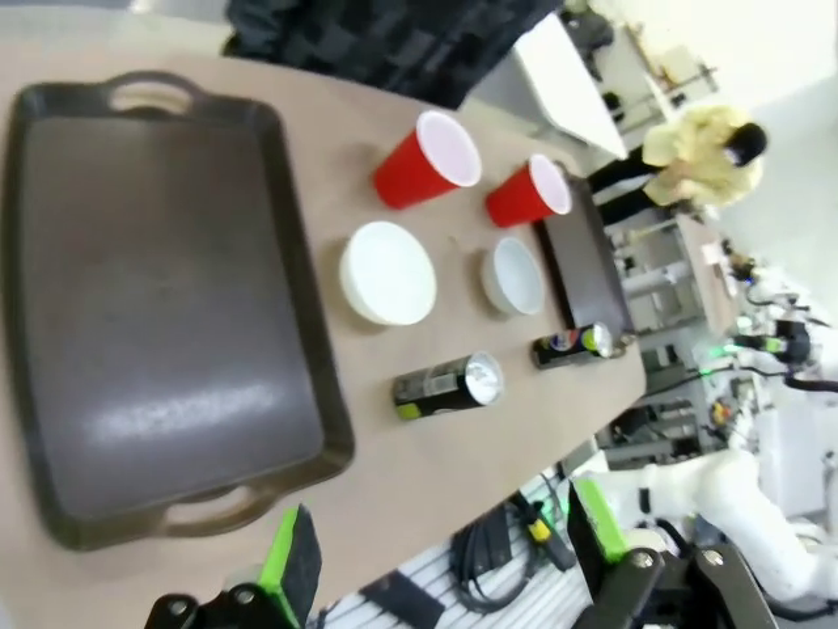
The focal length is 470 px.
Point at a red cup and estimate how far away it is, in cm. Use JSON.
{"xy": [435, 160], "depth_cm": 47.5}
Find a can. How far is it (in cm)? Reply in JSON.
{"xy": [464, 383], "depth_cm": 43.1}
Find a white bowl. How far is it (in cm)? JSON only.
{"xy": [511, 274], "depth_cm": 66.2}
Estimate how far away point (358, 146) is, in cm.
55.8
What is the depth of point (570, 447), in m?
0.705
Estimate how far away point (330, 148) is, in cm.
52.8
